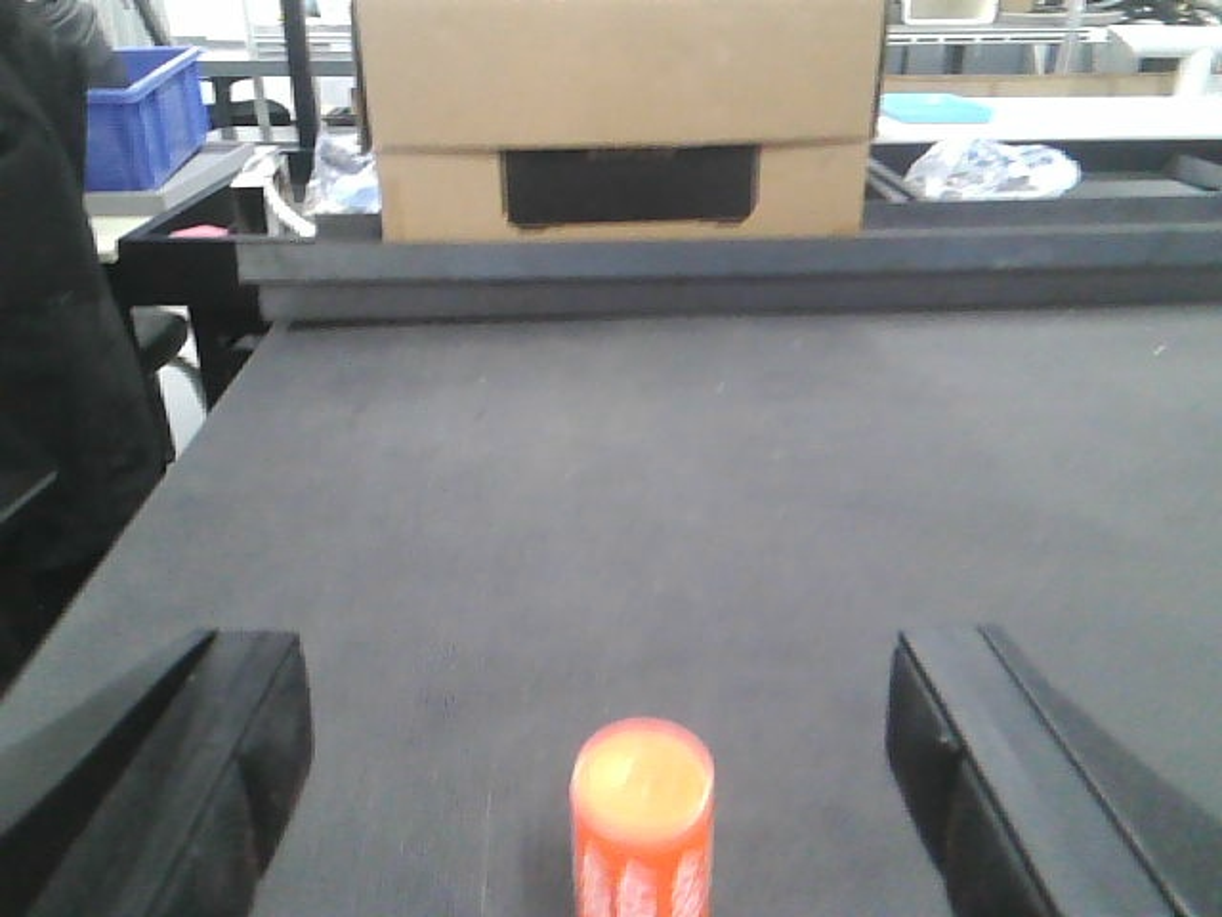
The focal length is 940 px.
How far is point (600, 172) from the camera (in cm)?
85.4
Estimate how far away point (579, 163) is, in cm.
84.8
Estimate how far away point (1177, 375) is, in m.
0.78
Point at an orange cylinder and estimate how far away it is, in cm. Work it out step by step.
Pixel: (644, 824)
Edge pixels: (571, 817), (713, 817)
Span in pixels = 713 - 571 = 142 px
True span ≈ 4.4 cm
Depth = focal length * true span / span in pixels = 940 * 4.4 / 142 = 29.1 cm
